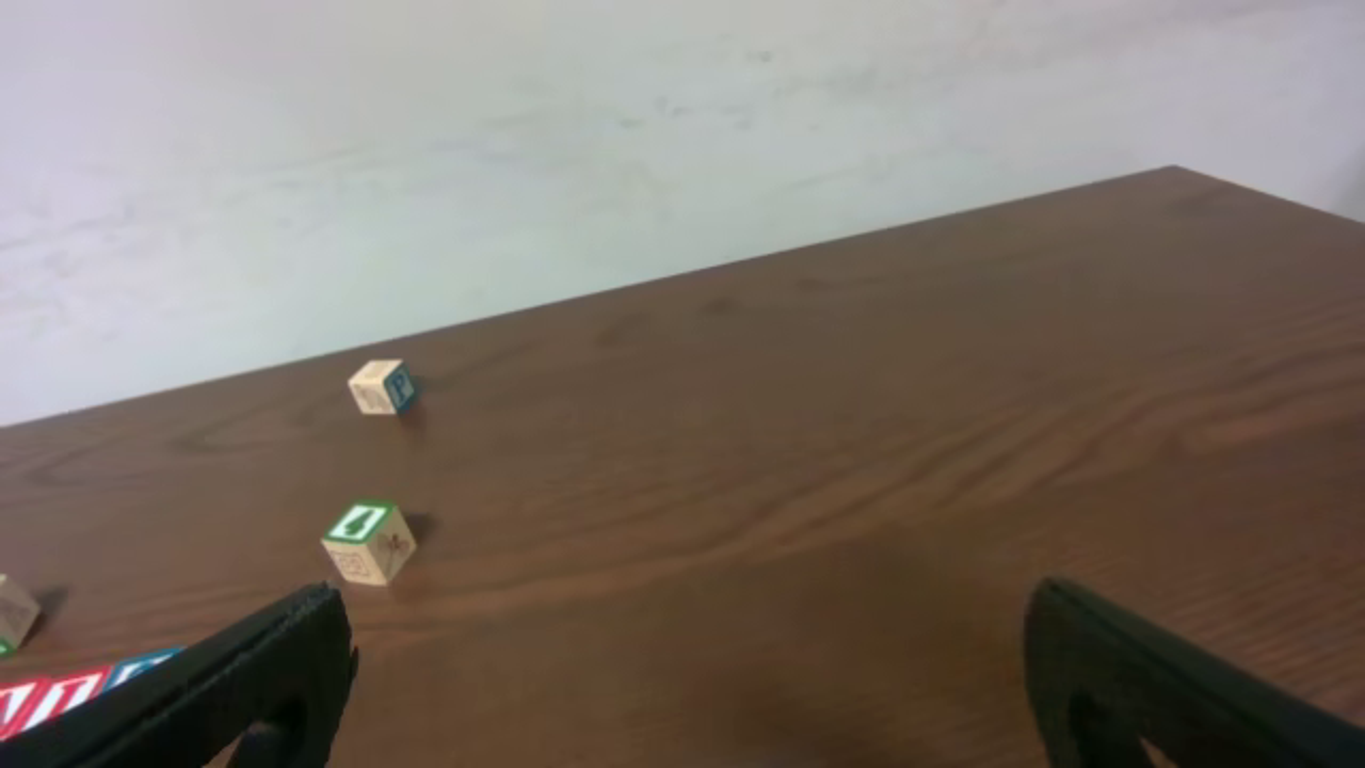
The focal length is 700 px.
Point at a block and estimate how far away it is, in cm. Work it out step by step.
Pixel: (367, 542)
Edges: (341, 573), (400, 515)
Span in pixels = √((400 - 341)² + (573 - 515)²) = 83 px
Actual span ≈ 4.2 cm
Distance from the camera = focal length × actual span / span in pixels = 700 × 4.2 / 83 = 35.4 cm
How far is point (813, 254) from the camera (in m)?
0.608
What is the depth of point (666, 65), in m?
0.550
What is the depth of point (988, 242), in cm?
57.2
